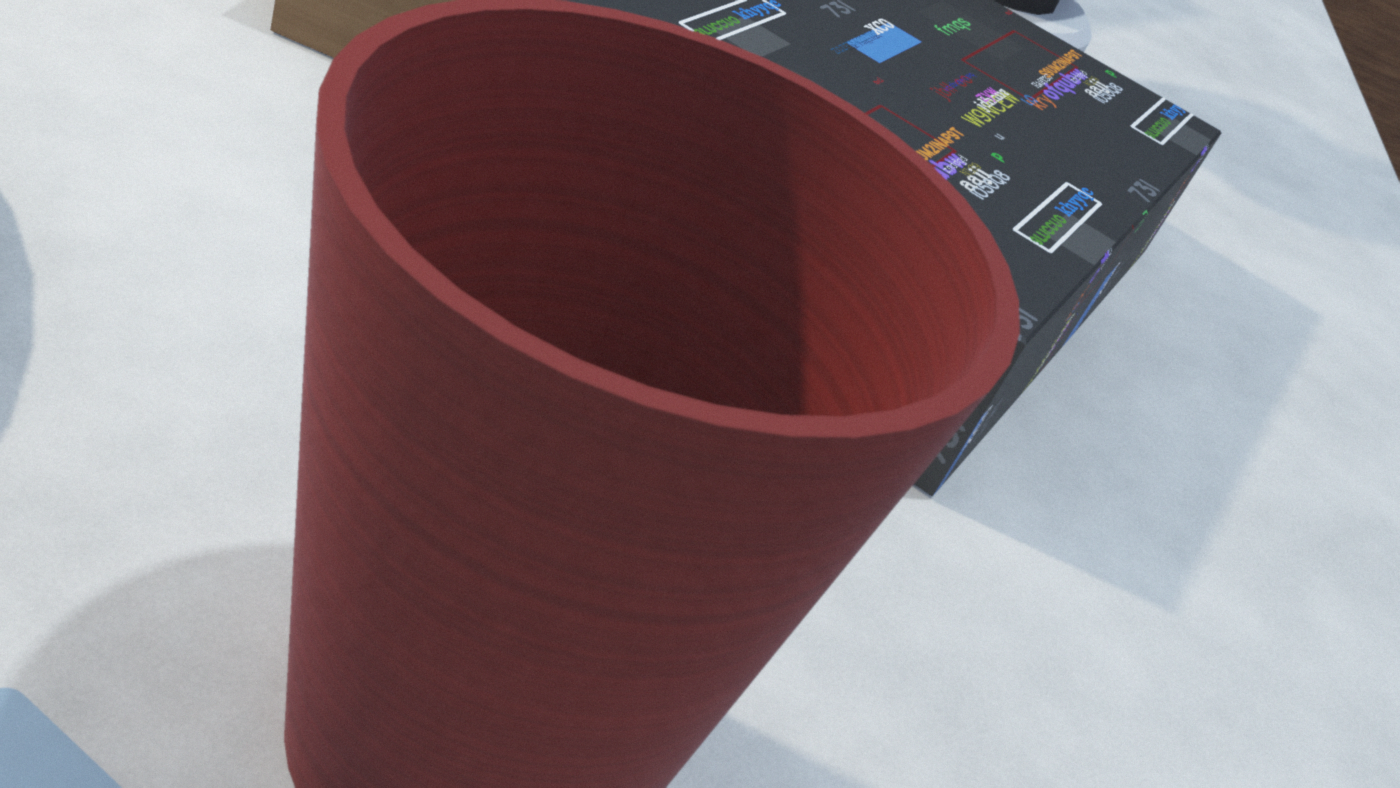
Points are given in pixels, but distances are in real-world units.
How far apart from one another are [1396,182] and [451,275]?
1.706 feet

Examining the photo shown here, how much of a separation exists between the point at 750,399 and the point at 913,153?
0.152ft

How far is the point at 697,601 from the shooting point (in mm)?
155

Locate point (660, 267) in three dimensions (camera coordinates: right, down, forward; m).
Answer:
(-0.006, -0.019, 0.214)

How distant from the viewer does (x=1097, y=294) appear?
386 millimetres

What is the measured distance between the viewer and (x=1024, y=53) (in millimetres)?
422

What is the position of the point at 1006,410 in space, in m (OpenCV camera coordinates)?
(0.078, 0.004, 0.355)

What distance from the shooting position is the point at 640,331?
22.0cm

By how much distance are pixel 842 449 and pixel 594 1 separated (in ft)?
0.773

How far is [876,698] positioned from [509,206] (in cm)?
12.4

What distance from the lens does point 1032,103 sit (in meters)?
0.394

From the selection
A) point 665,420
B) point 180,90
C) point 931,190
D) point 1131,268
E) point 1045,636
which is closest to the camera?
point 665,420

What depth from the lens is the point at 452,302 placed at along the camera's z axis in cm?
13.3

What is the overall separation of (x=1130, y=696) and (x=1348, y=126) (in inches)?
17.20

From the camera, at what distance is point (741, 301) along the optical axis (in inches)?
8.35

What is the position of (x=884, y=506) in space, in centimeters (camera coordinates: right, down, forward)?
(2.1, 1.3, 15.9)

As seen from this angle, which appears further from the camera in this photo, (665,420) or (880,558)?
(880,558)

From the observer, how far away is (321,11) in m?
0.372

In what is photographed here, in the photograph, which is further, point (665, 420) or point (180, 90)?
point (180, 90)

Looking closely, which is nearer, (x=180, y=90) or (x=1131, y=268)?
(x=180, y=90)

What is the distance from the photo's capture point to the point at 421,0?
1.192 ft

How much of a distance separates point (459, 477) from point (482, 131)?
0.066 metres

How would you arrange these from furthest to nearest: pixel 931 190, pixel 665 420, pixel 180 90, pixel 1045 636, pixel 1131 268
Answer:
pixel 1131 268 → pixel 180 90 → pixel 1045 636 → pixel 931 190 → pixel 665 420
